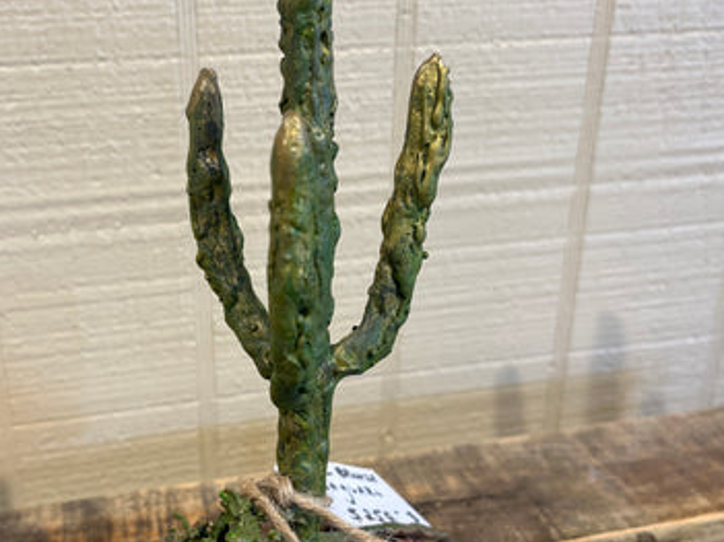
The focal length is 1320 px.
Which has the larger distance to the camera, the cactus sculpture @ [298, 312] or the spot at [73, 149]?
The spot at [73, 149]
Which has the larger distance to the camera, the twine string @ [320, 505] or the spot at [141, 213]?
The spot at [141, 213]
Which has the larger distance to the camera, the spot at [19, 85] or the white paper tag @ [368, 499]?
The spot at [19, 85]
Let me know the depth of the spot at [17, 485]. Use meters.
0.561m
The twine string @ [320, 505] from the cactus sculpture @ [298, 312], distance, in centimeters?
6.3cm
